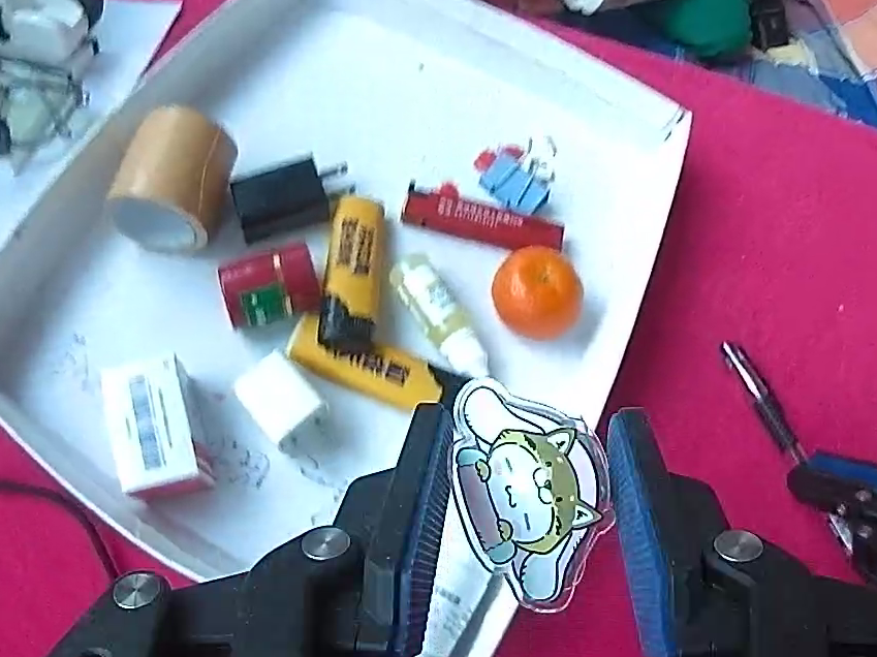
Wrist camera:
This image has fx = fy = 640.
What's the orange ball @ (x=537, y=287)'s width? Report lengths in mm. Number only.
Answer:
39
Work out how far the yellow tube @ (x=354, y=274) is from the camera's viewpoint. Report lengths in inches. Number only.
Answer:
10.3
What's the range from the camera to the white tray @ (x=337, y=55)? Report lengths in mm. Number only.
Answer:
343
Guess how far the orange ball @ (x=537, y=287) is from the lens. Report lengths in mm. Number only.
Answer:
273
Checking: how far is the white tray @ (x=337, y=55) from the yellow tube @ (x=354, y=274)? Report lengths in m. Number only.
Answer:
0.156
